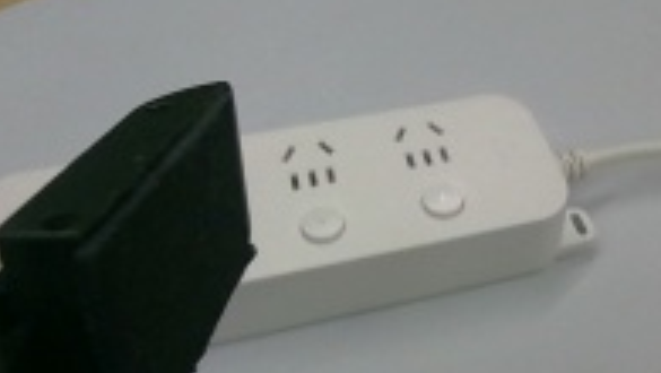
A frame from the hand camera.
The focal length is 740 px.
Q1. Estimate how far from the lens the strip at (432, 194) is. Give it in inches. Tell me briefly.
A1. Around 10.1 in.

Q2. How far from the camera would you say the spot at (493, 8) is? Give it in inches. Tell me briefly.
A2. About 15.1 in.

Q3. The spot at (462, 147) is how far from the camera? Give it in inches. Tell me briefly.
A3. Its depth is about 10.8 in.

Q4. i need the depth for the spot at (459, 144)
Give it in inches. Tell me briefly.
A4. Looks like 10.8 in.

Q5. Looking at this photo, what's the depth of the spot at (262, 249)? Give it in inches. Tell me briefly.
A5. Close to 9.9 in.

Q6. What's the depth of the spot at (618, 194) in this frame? Give it in inches. Tell me briefly.
A6. Close to 11.4 in.

